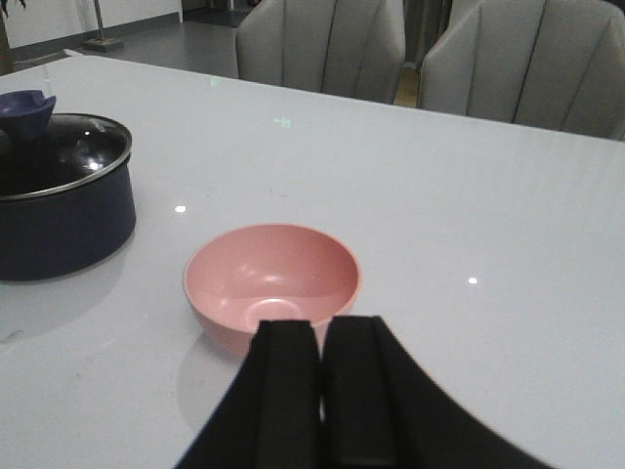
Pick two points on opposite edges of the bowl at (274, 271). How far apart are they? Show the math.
Actual size: about 12.9 cm
Opposite edges: (188, 298), (359, 273)
Size in pixels = sqrt((359 - 188)^2 + (298 - 273)^2) = 173 px
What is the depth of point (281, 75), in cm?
139.0
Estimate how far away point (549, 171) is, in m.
0.667
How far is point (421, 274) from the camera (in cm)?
46.6
